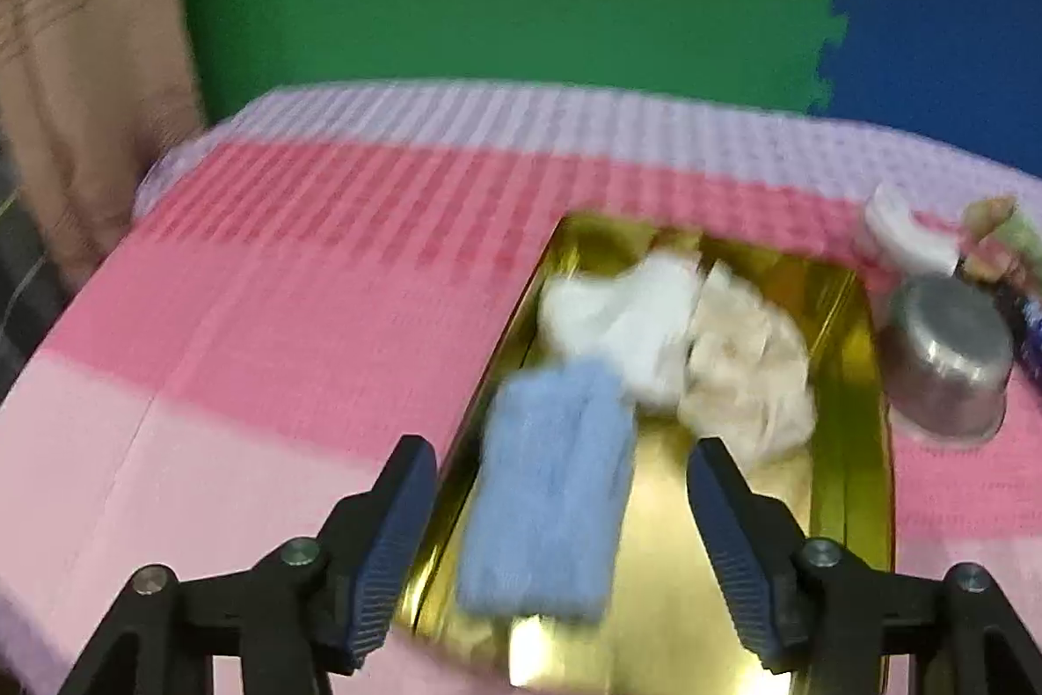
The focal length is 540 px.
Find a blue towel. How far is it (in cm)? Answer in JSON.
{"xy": [557, 445], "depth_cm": 21.1}
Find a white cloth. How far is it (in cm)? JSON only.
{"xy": [746, 366], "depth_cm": 24.0}
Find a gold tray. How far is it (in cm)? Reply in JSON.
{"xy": [664, 652], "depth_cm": 18.6}
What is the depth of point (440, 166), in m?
0.433
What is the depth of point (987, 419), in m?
0.239
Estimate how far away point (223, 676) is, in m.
0.160
